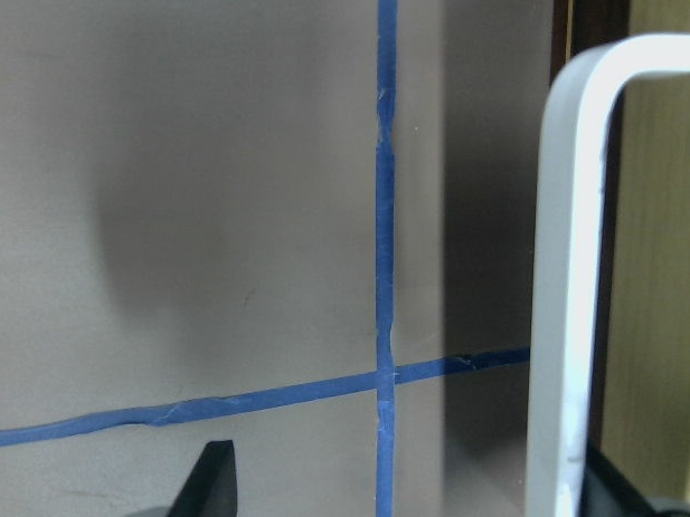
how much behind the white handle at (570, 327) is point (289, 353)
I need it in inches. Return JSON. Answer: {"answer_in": 4.9}
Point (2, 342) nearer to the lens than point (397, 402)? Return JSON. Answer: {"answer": true}
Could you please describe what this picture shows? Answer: A close view of a greyish surface marked with crossing strips of blue tape, with a white, rounded, handle-like bar on the right in front of a tan panel, and dark gripper tips at the bottom edge.
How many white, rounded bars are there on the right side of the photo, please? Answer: There is one white, rounded bar.
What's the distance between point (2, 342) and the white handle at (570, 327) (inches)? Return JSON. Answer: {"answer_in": 8.6}
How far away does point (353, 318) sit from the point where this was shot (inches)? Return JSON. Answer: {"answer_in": 10.5}
